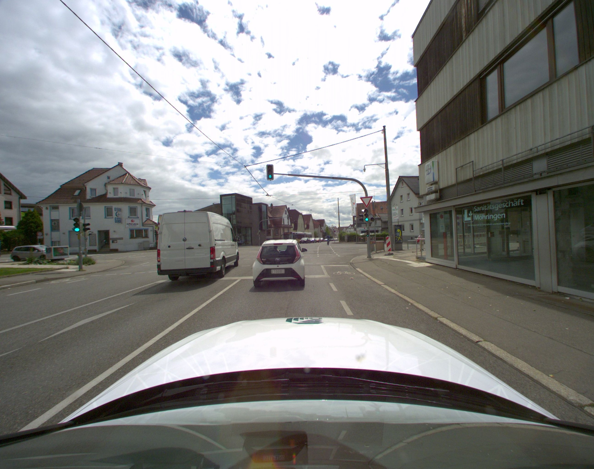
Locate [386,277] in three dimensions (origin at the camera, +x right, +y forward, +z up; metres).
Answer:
(2.97, 7.75, -1.53)

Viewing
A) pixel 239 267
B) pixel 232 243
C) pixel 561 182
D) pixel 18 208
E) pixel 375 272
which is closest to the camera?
pixel 561 182

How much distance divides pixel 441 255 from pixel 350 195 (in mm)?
44383

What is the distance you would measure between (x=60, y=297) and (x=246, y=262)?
27.7 ft

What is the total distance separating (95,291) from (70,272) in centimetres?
817

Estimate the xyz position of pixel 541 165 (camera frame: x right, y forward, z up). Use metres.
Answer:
(5.46, 5.05, 1.51)

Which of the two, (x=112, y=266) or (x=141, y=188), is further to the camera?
(x=141, y=188)

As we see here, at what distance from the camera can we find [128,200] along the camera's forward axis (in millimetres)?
33849

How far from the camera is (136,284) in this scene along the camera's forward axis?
8.32 metres

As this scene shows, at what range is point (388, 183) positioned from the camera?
2178cm

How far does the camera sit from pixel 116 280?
9.67 meters

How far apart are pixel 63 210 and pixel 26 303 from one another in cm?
3811

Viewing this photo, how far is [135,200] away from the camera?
113 feet

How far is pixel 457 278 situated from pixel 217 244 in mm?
8039

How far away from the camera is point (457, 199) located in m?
7.53

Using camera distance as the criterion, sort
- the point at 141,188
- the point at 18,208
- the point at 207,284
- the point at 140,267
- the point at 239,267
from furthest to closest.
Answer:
1. the point at 18,208
2. the point at 141,188
3. the point at 140,267
4. the point at 239,267
5. the point at 207,284

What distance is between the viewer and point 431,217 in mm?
9804

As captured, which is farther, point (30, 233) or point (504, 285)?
point (30, 233)

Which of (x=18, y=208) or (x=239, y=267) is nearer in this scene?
(x=239, y=267)

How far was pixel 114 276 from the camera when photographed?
11116 millimetres

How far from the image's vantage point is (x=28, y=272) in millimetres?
11491

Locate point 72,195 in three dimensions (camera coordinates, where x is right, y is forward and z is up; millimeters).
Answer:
(-34342, 33367, 5608)

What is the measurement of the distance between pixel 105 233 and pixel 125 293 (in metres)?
38.1
